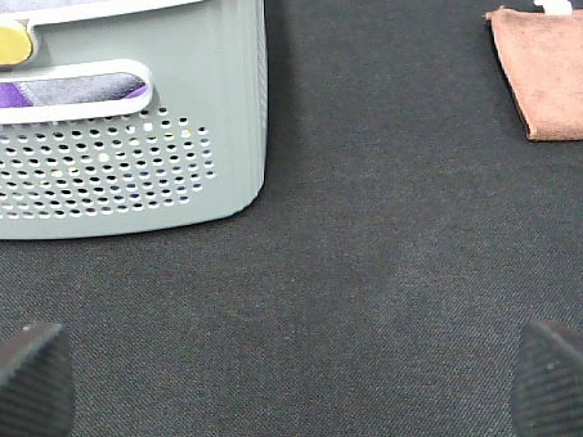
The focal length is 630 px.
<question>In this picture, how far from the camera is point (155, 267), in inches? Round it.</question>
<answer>17 in</answer>
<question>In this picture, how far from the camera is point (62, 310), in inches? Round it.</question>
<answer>16 in</answer>
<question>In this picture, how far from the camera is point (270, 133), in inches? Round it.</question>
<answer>20 in</answer>
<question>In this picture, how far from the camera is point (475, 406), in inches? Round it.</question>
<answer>14 in</answer>
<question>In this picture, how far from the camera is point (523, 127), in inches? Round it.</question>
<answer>20 in</answer>
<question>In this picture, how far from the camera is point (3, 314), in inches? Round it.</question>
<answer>16 in</answer>
